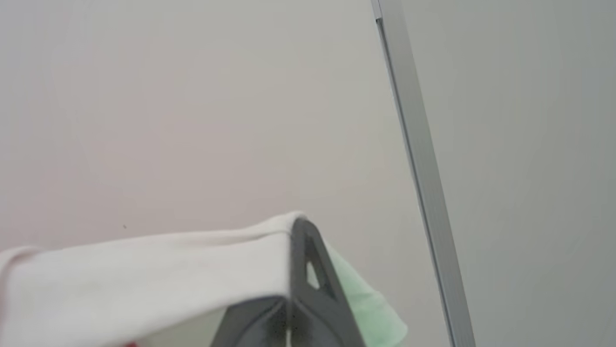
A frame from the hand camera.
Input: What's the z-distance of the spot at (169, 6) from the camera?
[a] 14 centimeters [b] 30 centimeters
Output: [b]
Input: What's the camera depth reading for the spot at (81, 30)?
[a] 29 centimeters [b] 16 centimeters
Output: [a]
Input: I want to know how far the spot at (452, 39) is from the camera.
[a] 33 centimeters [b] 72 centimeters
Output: [a]
